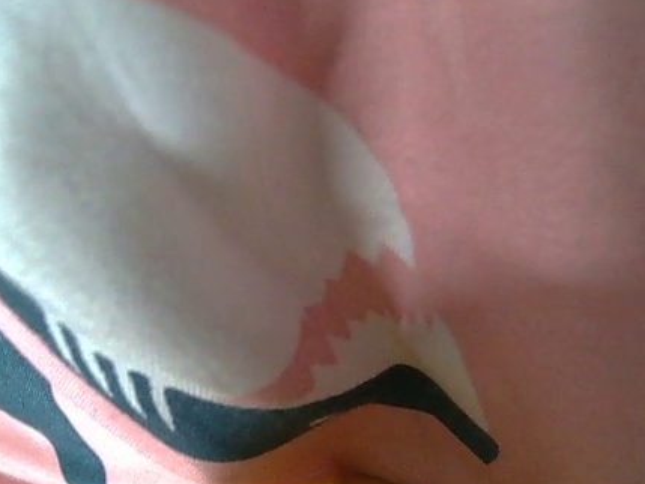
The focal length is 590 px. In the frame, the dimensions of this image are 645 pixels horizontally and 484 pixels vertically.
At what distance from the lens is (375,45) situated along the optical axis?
70 mm

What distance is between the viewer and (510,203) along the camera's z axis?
6.4 centimetres

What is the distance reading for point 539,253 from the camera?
64 mm

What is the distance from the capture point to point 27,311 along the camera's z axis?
102 mm

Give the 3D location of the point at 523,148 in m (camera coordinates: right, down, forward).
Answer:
(0.021, -0.010, 0.063)

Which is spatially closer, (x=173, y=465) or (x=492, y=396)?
(x=492, y=396)

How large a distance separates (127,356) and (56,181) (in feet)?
0.095

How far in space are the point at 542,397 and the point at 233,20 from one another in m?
0.060

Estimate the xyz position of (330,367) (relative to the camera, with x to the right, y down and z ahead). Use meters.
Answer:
(0.001, 0.018, 0.083)

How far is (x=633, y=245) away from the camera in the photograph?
0.059m

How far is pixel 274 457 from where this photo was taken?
87mm

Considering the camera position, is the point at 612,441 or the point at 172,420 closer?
the point at 612,441

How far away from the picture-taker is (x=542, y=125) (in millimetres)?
61

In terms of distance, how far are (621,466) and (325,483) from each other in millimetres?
41

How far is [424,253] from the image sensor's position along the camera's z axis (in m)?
0.072

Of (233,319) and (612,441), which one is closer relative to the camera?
(612,441)

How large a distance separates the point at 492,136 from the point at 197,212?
1.65 inches

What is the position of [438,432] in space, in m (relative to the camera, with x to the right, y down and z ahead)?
(0.016, 0.026, 0.078)

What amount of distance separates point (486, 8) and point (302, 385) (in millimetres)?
54

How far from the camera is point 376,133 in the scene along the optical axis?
72 millimetres
